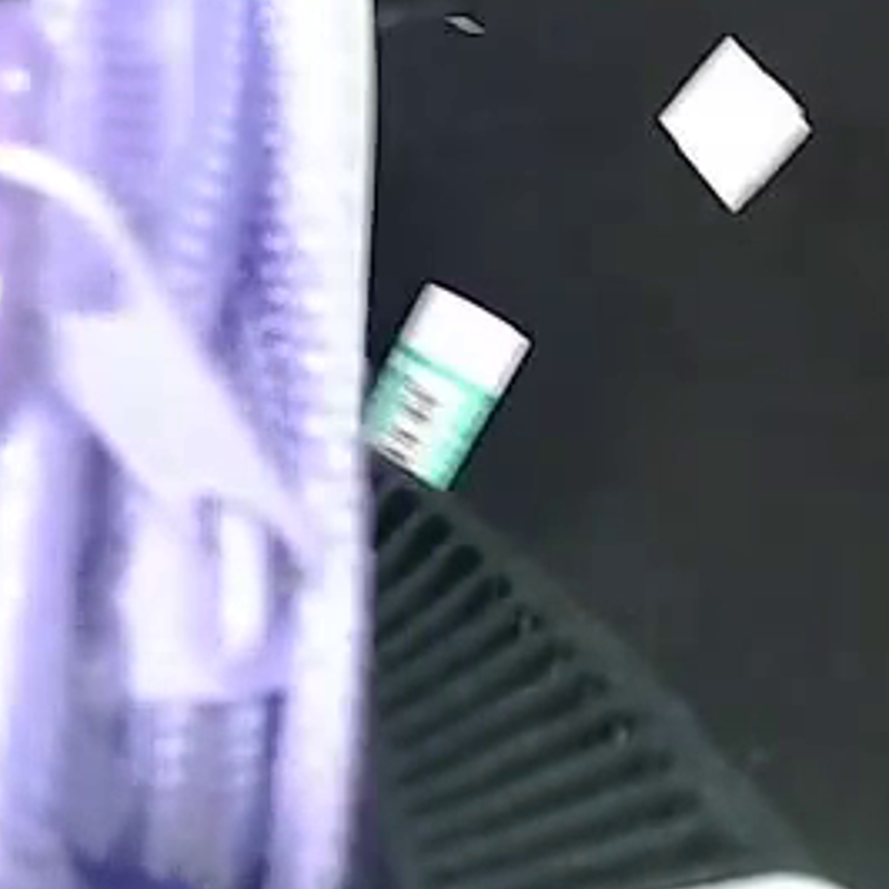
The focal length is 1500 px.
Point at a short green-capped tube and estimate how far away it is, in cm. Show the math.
Pixel: (439, 382)
Endpoints: (386, 356), (490, 415)
Size in pixels = √((490 - 386)² + (415 - 356)²) = 120 px
Actual size ≈ 2.3 cm
Distance = focal length · actual size / size in pixels = 1500 · 2.3 / 120 = 28.7 cm
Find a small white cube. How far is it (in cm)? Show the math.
Pixel: (730, 121)
Endpoints: (683, 80), (778, 169)
Size in pixels = √((778 - 683)² + (169 - 80)²) = 130 px
Actual size ≈ 2.7 cm
Distance = focal length · actual size / size in pixels = 1500 · 2.7 / 130 = 31.2 cm
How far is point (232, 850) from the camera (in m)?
0.10
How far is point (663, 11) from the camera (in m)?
0.31
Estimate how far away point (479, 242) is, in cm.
30.5
